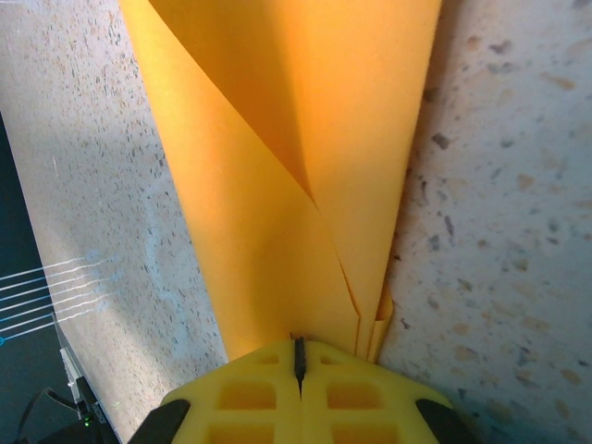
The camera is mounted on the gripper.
the depth at the point at 494,125?
A) 3 centimeters
B) 8 centimeters
C) 5 centimeters
C

the depth at the point at 25,341?
A) 39 centimeters
B) 65 centimeters
C) 24 centimeters
D) 14 centimeters
B

the depth at the point at 232,146?
A) 8 centimeters
B) 5 centimeters
A

